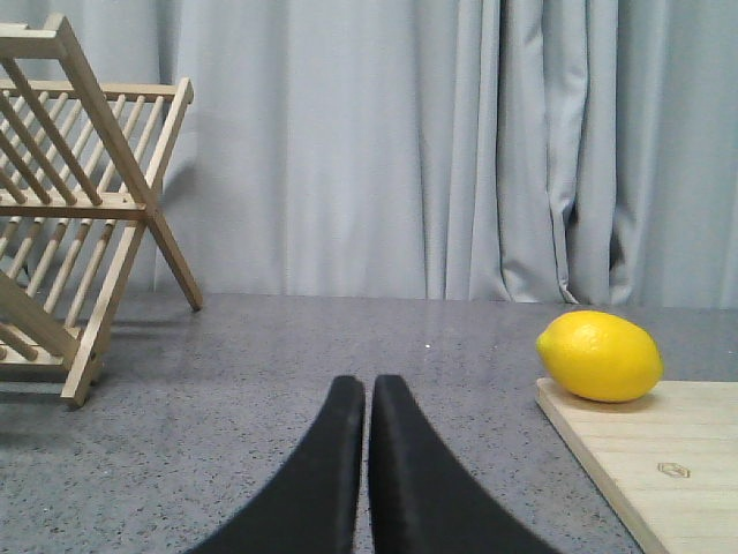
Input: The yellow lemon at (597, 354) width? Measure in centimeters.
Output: Roughly 6.2 cm
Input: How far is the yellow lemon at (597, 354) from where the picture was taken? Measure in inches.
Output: Roughly 15.5 in
